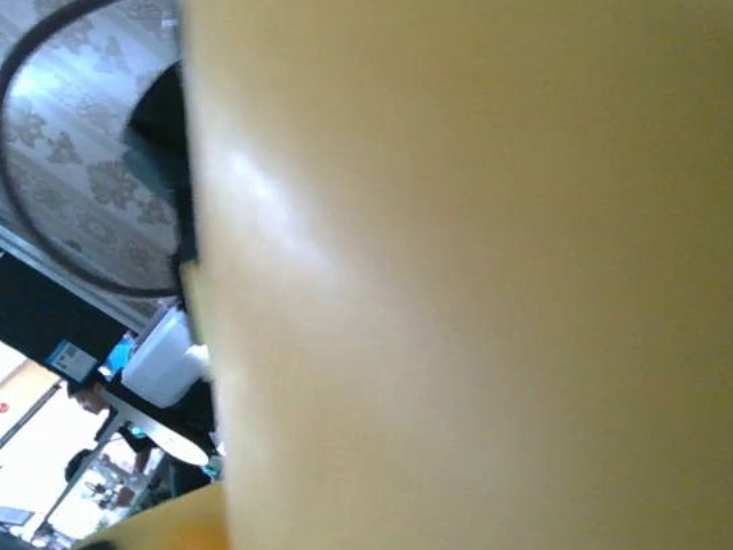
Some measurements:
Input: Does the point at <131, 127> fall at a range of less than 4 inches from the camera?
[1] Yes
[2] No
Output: 2
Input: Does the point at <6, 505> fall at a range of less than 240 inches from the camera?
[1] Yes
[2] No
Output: 1
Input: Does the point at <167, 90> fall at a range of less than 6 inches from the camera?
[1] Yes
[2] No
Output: 2
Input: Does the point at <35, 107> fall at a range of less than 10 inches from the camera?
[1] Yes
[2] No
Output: 2
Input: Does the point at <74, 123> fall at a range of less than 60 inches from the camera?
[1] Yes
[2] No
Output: 1
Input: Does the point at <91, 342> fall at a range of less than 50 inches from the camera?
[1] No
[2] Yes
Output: 2
